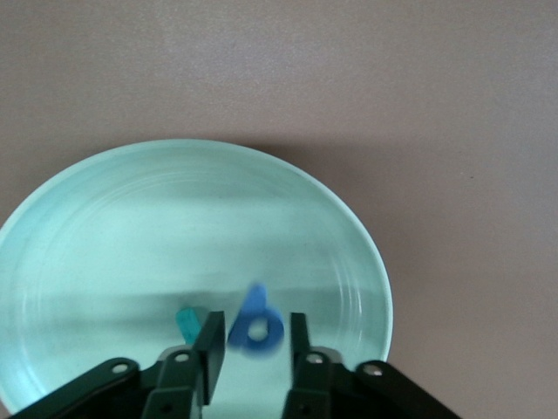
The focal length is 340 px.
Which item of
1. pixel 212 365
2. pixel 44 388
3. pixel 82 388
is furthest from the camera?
pixel 44 388

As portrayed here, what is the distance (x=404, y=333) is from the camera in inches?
7.93

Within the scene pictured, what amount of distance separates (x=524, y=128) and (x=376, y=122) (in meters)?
0.079

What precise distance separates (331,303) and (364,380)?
79 mm

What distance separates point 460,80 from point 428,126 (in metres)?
0.026

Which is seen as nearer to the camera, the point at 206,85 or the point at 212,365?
the point at 212,365

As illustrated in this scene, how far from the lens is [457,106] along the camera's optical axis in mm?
166

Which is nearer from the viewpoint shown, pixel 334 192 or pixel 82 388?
pixel 82 388

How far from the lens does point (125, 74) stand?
0.499 ft

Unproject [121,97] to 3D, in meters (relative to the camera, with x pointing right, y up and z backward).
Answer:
(-0.074, 0.052, -0.155)

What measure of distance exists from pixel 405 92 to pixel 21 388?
242mm

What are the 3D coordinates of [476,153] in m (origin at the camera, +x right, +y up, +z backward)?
(0.101, 0.030, -0.174)

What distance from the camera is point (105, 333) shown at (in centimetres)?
18.2

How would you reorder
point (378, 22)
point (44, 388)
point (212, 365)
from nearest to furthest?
point (212, 365), point (378, 22), point (44, 388)

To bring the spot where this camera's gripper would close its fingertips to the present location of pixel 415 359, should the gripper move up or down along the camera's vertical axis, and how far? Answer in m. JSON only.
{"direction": "down", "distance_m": 0.032}

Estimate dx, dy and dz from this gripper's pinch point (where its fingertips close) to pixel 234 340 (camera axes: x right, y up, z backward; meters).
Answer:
(-0.012, -0.005, -0.005)

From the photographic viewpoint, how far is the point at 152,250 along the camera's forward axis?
0.171 meters

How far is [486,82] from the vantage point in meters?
0.164

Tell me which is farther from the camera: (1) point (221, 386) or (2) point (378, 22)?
(1) point (221, 386)

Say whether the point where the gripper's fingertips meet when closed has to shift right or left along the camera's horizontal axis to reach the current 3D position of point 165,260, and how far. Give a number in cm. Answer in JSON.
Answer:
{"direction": "left", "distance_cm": 4.9}

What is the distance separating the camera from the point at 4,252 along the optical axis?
0.147m

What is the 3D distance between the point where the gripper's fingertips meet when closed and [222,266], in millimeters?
39

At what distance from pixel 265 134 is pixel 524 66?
13.1 cm

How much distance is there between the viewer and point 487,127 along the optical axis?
6.71 inches

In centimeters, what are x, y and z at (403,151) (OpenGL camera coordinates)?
(6.2, 3.0, -17.1)

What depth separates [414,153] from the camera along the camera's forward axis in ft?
0.563

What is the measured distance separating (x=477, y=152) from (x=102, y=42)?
0.617 ft
